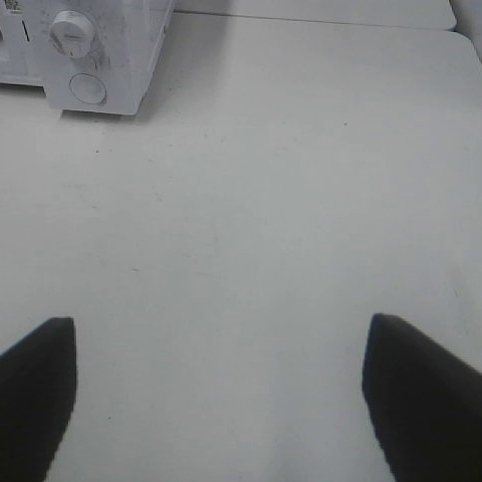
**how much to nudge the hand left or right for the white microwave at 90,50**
Left by 112 millimeters.

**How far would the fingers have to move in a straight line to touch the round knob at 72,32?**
393 millimeters.

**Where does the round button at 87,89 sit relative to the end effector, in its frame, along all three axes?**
Left by 124 millimeters / up by 16 millimeters / forward by 418 millimeters.

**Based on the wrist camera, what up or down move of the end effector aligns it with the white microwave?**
Up by 53 millimeters.

